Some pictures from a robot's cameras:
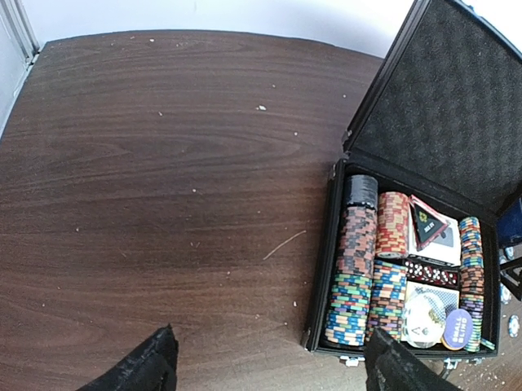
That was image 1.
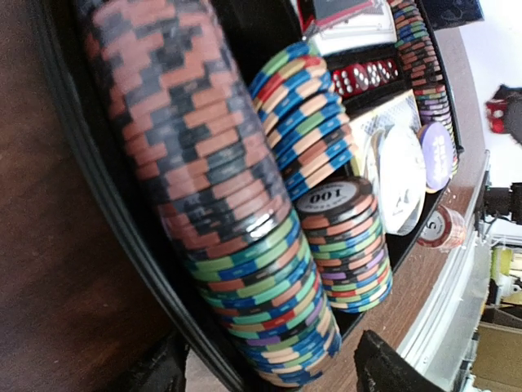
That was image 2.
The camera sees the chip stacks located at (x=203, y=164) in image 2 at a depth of 6 centimeters.
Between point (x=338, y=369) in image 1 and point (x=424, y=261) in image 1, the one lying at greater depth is point (x=424, y=261) in image 1.
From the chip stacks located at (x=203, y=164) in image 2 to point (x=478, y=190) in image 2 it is 61 centimeters.
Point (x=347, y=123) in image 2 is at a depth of 10 centimeters.
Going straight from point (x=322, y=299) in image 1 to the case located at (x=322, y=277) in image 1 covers 2 centimeters.
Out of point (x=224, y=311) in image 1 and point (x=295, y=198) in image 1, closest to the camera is point (x=224, y=311) in image 1.
